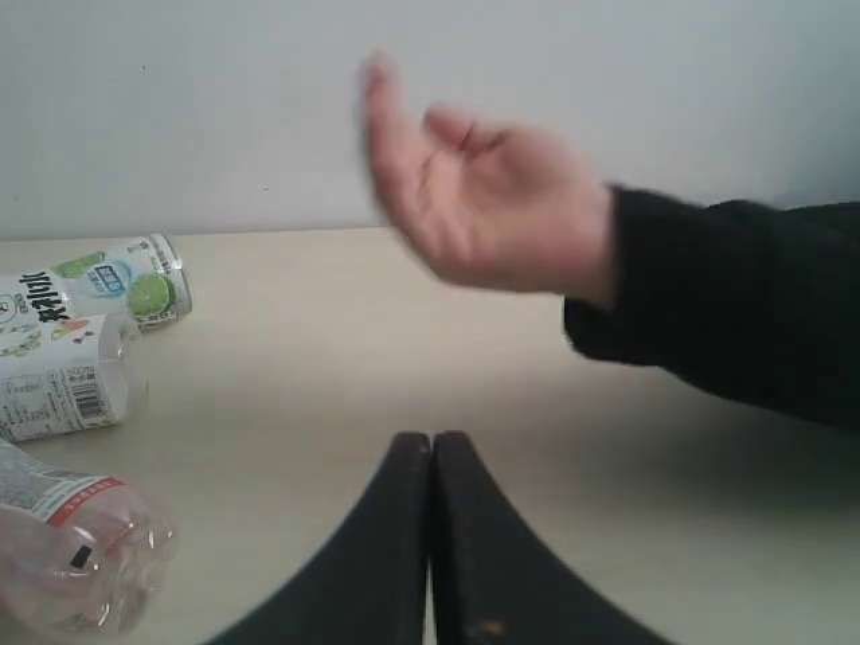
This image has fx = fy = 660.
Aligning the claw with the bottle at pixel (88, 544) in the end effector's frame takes 5.9 in to the left and 5.2 in down.
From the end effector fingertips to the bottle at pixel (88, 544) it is 9.5 in.
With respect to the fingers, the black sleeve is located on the right.
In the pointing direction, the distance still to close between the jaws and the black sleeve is 6.4 in.
